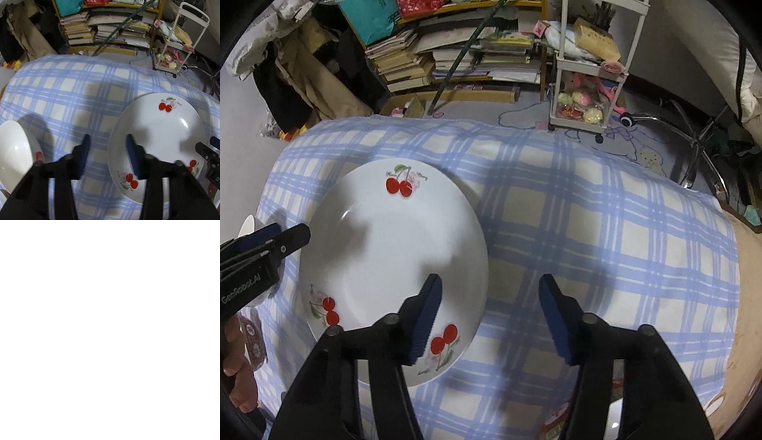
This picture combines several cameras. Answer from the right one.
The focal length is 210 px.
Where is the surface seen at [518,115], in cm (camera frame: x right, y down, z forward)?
(10.6, -40.6, 70.1)

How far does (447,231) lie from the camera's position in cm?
15.9

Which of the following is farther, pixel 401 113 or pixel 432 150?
pixel 401 113

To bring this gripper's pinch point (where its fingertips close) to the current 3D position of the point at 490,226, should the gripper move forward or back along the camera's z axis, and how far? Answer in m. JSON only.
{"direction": "forward", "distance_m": 0.025}

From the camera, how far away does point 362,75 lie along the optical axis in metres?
0.617

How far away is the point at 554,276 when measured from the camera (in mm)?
141

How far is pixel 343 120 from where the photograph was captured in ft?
0.936

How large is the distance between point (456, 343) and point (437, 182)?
4.48 inches

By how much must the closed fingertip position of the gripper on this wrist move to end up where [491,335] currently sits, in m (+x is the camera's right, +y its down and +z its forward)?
(0.000, 0.042, 0.004)

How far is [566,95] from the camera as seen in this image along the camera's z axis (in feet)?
1.910

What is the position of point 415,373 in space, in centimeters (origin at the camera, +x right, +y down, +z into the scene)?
(-5.2, 10.4, 11.2)

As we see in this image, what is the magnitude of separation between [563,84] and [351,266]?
805 millimetres

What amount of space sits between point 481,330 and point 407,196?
4.87 inches

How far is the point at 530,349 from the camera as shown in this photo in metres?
0.129

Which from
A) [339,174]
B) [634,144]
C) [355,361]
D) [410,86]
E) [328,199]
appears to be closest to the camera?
[355,361]

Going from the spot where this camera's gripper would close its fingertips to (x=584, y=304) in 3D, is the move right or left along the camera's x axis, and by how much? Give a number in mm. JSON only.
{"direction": "right", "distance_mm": 67}

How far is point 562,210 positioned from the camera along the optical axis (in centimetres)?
15.2

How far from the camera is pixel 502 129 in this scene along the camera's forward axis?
0.229 meters

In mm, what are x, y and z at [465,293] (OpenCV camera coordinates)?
(-16, 46, 134)

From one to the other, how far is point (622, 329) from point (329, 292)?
22.8 centimetres

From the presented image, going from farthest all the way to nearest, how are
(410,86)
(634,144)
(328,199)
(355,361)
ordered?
(410,86), (634,144), (328,199), (355,361)

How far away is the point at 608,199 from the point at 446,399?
8.20 inches

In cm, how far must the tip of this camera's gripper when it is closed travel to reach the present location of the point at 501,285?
1.6

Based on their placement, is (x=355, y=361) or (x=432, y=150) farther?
(x=432, y=150)

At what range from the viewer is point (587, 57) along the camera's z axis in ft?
1.164

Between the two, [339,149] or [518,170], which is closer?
[518,170]

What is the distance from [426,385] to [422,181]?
164mm
